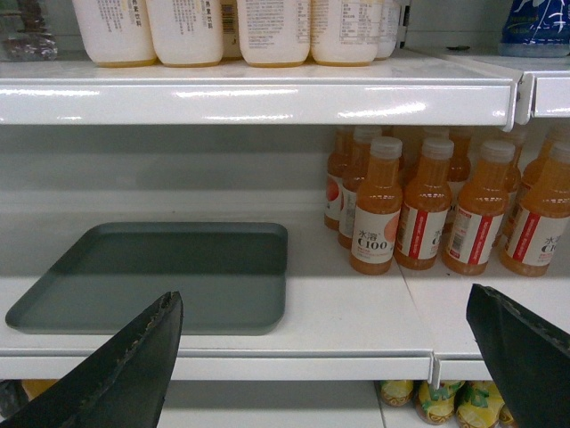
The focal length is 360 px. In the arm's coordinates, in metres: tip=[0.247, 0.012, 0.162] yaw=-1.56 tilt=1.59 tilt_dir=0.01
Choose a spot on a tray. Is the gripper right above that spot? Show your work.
Tray: pixel (226, 267)
Where the gripper would land: below the picture
Gap right in the picture ~ -0.107 m
Gap up in the picture ~ 0.353 m
Picture right, in the arm's axes = (cos(yaw), sin(yaw)) = (cos(-1.56), sin(-1.56)) = (0.011, -1.000)
Picture up, in the arm's axes = (-sin(yaw), cos(yaw)) = (1.000, 0.011)
Move = gap right * picture right + gap up * picture up = -0.107 * (0.011, -1.000) + 0.353 * (1.000, 0.011) = (0.352, 0.111) m
New position = tip + move = (0.247, 0.012) + (0.352, 0.111) = (0.599, 0.123) m
Distance to move = sqrt(0.352**2 + 0.111**2) = 0.369 m
Lined up (within 0.02 m)? 0.369 >= 0.02, so no
